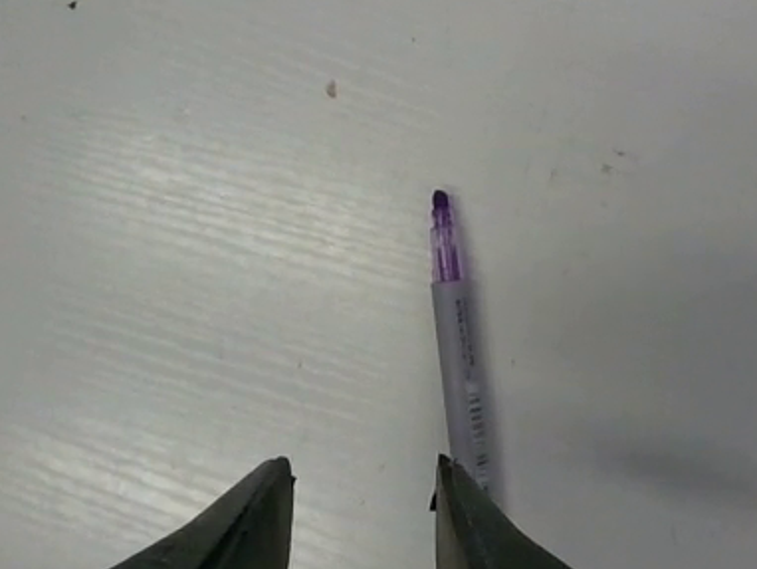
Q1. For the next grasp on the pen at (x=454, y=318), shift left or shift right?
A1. right

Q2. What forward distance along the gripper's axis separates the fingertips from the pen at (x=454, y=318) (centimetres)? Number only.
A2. 7.3

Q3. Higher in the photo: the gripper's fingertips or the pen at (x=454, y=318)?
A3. the pen at (x=454, y=318)

